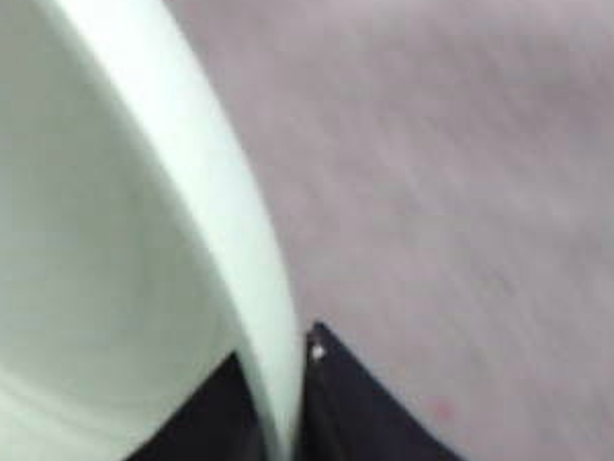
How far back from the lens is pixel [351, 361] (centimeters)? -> 11.8 centimeters
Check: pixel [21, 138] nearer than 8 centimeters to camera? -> Nope
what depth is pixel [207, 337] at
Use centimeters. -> 13.5 centimeters
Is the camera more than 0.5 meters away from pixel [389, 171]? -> Yep
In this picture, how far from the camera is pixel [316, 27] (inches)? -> 29.4 inches
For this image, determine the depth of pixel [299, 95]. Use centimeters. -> 68.9 centimeters
